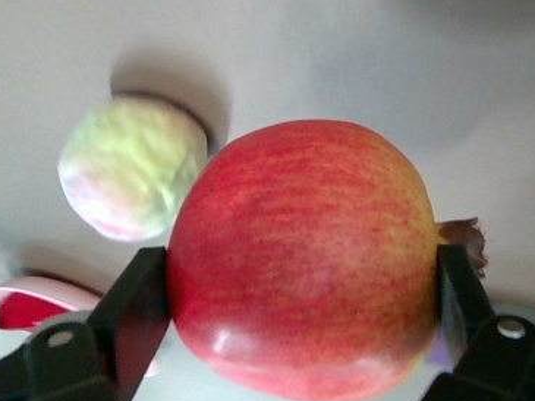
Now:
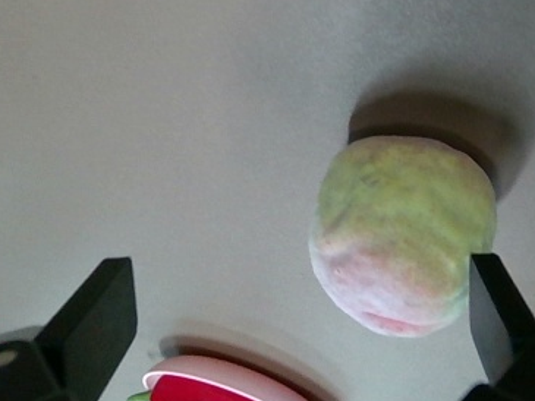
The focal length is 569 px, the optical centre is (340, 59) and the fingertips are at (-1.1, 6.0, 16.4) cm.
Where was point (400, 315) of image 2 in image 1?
[111, 221]
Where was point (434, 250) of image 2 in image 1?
[133, 177]
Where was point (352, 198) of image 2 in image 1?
[85, 137]
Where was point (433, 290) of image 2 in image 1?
[128, 203]
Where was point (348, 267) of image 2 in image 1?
[75, 185]
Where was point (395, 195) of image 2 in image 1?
[114, 137]
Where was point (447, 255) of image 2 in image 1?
[142, 180]
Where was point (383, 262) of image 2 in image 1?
[96, 183]
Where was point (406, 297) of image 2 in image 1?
[111, 208]
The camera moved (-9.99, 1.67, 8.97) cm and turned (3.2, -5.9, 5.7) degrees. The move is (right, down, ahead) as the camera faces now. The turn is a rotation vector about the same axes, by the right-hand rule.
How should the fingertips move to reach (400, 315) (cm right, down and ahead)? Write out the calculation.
Same point in image 1: (111, 221)
Lens distortion: small
Corrected for the turn = (111, 221) rotated by (-3.2, 5.9, -5.7) degrees = (191, 269)
Disparity in x = 191 - 400 = -209 px
Pixels from centre = 191 - 340 = -149 px
Depth = (focal length * move right - pixels from centre * move ahead) / disparity = (569 * (-9.99) - (-149) * 8.97) / (-209) = (-5684.31 - (-1336.53)) / (-209) = -4347.78 / (-209) = 20.8 cm
Right of the camera = (x - centre x) * depth / focal length = (400 - 340) * 20.8 / 569 = 2.2 cm
Down from the camera = (y - centre y) * depth / focal length = (315 - 59) * 20.8 / 569 = 9.4 cm
Offset = (right, down, depth) - fingertips = (2.2, 9.4, 20.8) - (-1.1, 6.0, 16.4) = (3.3, 3.4, 4.4) cm
If I closed now, would that point be between the fingertips? no
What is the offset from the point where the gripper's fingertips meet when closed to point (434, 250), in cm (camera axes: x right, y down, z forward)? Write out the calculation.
Same point in image 1: (133, 177)
Lens distortion: small
Corrected for the turn = (133, 177) rotated by (-3.2, 5.9, -5.7) degrees = (209, 223)
Disparity in x = 209 - 434 = -225 px
Pixels from centre = 209 - 340 = -131 px
Depth = (focal length * move right - pixels from centre * move ahead) / disparity = (569 * (-9.99) - (-131) * 8.97) / (-225) = (-5684.31 - (-1175.07)) / (-225) = -4509.24 / (-225) = 20.0 cm
Right of the camera = (x - centre x) * depth / focal length = (434 - 340) * 20.0 / 569 = 3.3 cm
Down from the camera = (y - centre y) * depth / focal length = (250 - 59) * 20.0 / 569 = 6.7 cm
Offset = (right, down, depth) - fingertips = (3.3, 6.7, 20.0) - (-1.1, 6.0, 16.4) = (4.4, 0.7, 3.6) cm
If I closed now, would that point be between the fingertips? no
